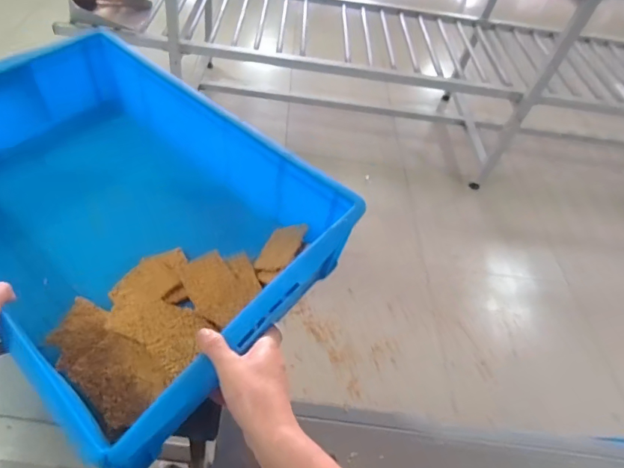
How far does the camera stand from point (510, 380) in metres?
1.572

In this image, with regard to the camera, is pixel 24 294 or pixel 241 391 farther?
pixel 24 294

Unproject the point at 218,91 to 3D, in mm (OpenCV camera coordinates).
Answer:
(-480, -728, 2110)

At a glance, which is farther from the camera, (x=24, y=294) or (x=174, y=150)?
(x=174, y=150)

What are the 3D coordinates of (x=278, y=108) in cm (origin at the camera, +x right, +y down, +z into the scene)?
(-17.7, -65.4, 218.8)

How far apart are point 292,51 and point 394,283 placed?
1015 mm

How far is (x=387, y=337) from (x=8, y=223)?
1.261 meters

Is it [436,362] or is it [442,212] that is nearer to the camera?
[436,362]

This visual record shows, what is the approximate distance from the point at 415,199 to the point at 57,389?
181.7cm

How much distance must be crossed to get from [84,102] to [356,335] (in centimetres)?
116.4

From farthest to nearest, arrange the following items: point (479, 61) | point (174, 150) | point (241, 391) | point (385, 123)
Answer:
point (385, 123)
point (479, 61)
point (174, 150)
point (241, 391)

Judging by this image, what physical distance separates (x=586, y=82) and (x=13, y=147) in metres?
2.153

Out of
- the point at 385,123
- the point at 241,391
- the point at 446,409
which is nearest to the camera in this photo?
the point at 241,391

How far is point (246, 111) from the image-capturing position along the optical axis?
2190 millimetres

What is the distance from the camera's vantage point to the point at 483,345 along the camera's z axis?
1.642 metres

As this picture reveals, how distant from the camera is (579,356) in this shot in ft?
5.884

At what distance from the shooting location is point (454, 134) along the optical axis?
7.520ft

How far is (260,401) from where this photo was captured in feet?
1.311

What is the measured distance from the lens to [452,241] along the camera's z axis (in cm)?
194.9

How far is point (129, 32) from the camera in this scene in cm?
158.5

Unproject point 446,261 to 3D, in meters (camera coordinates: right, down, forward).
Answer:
(0.532, 0.101, 1.881)

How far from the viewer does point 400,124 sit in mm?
2524

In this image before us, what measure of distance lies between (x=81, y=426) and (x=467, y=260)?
172.5 centimetres
